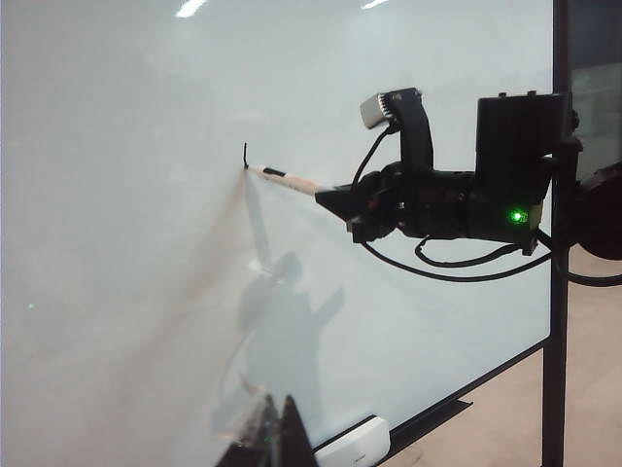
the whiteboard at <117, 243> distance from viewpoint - 45 centimetres
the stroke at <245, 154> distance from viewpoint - 50 centimetres
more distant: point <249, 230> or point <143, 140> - point <249, 230>
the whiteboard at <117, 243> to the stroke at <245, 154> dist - 17 centimetres
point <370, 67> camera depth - 57 centimetres
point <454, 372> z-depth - 76 centimetres
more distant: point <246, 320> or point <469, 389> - point <469, 389>
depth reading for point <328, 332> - 61 centimetres
